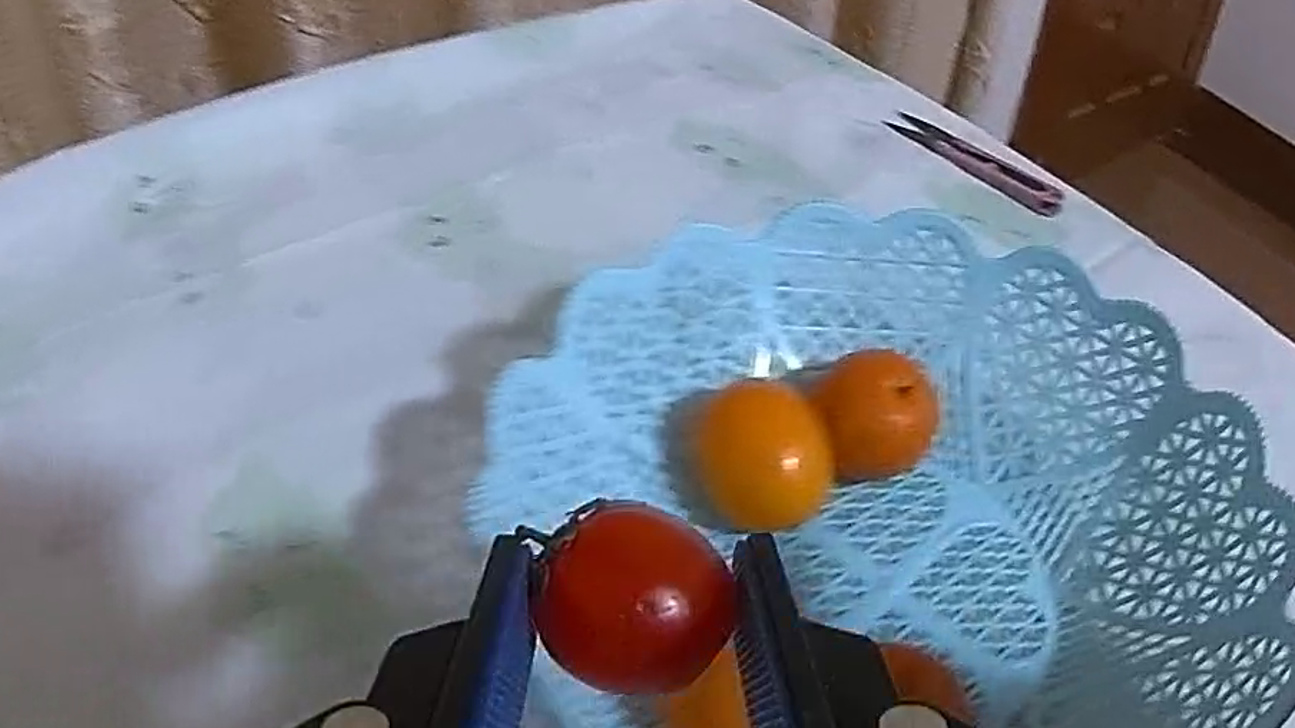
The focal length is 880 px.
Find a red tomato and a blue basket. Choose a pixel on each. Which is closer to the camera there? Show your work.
Red tomato: pixel (638, 602), depth ≈ 10.9 cm
Blue basket: pixel (1090, 543), depth ≈ 23.3 cm
Compare the depths: 10.9 < 23.3
Closer to the camera: red tomato
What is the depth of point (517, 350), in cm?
30.2
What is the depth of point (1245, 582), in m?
0.19
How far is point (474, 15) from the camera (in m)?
0.64
